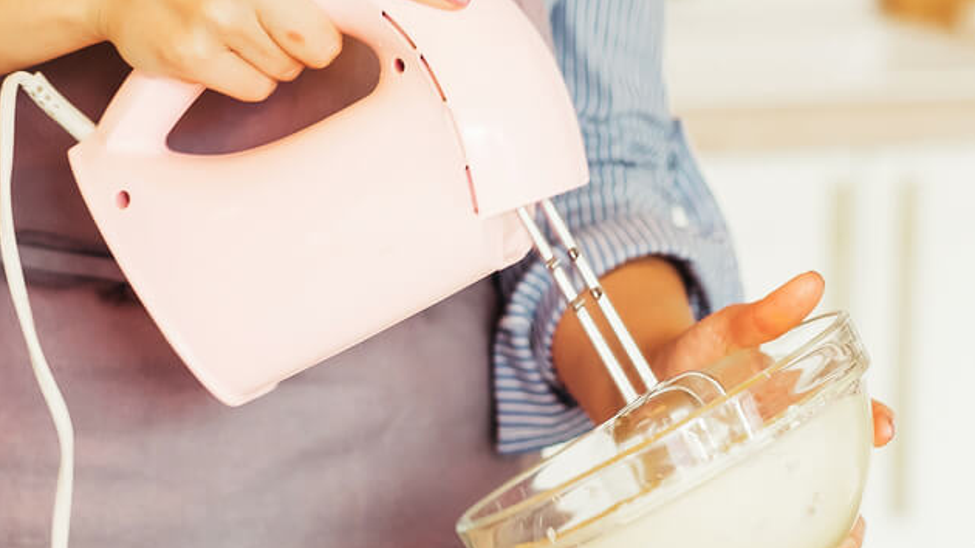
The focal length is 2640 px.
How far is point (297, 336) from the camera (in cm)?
113.1
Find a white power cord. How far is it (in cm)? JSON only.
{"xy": [30, 333], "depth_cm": 119.8}
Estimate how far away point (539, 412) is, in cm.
142.5
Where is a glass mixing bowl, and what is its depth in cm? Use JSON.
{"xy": [691, 493], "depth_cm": 100.2}
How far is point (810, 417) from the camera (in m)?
1.03
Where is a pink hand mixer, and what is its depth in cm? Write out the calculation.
Position in the image: (331, 208)
Edge pixels: (22, 319), (573, 115)
Apparent size = √((573 − 22)² + (319 − 115)²) = 588 px
Physical size ≈ 24.6 cm
Depth = focal length × physical size ÷ apparent size = 2640 × 24.6 ÷ 588 = 110.4 cm
